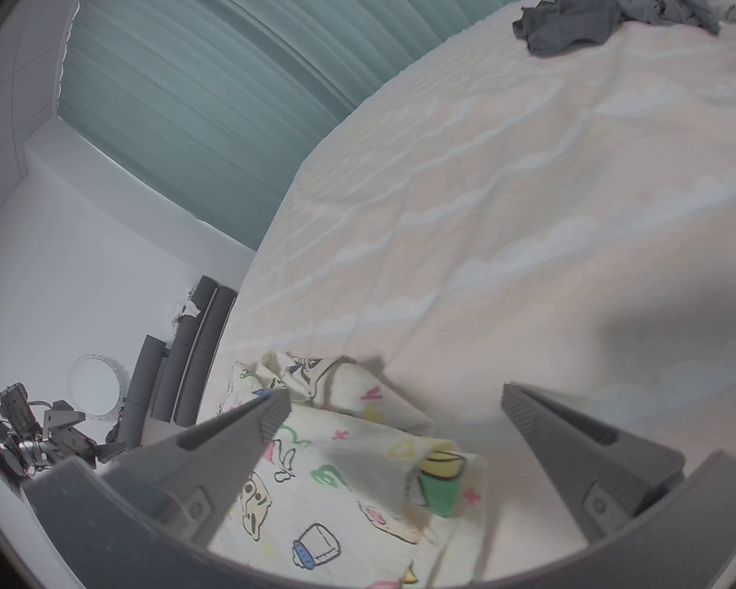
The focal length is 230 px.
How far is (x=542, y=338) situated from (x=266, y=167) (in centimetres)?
185.3

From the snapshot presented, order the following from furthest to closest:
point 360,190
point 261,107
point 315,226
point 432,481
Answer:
point 261,107, point 315,226, point 360,190, point 432,481

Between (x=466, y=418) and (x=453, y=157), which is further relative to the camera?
(x=453, y=157)

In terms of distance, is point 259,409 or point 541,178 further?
point 541,178

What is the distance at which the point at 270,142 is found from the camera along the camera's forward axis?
1.308m

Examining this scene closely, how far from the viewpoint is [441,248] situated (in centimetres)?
14.9

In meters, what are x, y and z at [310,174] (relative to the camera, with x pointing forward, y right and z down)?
(0.717, -0.200, -0.398)

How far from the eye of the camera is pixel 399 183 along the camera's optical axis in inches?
9.30

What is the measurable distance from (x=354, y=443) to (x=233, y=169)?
196.7 centimetres

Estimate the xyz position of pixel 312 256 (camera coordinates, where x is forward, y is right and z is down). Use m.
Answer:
(0.324, -0.079, -0.053)

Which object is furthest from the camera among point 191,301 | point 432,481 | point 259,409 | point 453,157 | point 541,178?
point 191,301

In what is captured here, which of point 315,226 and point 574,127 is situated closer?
point 574,127

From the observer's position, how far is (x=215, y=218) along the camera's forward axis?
72.64 inches

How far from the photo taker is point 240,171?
1485 millimetres

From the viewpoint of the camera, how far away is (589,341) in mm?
69

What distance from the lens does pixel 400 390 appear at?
12.7 cm

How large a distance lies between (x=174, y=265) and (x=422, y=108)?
2.197m

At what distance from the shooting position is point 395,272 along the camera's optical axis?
17.5 centimetres

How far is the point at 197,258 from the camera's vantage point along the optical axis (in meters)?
1.792

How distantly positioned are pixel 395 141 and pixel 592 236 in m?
0.322

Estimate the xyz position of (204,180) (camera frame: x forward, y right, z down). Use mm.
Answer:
(1518, -1316, -863)

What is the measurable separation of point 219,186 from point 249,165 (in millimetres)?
352

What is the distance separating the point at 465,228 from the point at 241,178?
192.0 centimetres
